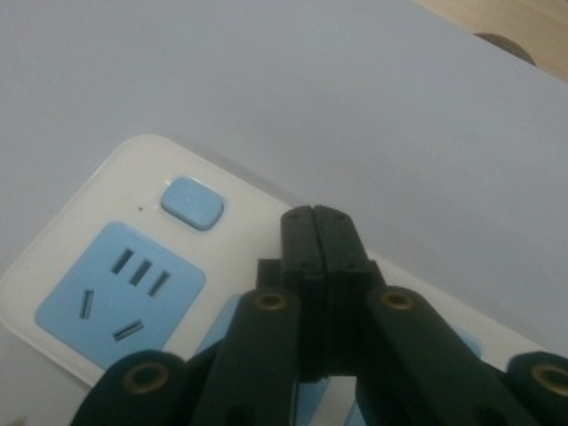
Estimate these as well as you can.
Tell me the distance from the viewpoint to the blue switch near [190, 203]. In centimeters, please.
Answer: Roughly 11.7 cm from the viewpoint.
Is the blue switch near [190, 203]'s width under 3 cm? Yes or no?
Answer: yes
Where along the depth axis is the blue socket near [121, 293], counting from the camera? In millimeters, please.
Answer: The depth is 106 mm.
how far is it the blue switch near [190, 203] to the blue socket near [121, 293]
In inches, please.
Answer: Estimated: 1.3 in.
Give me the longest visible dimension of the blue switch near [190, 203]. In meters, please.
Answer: It's about 0.019 m long.
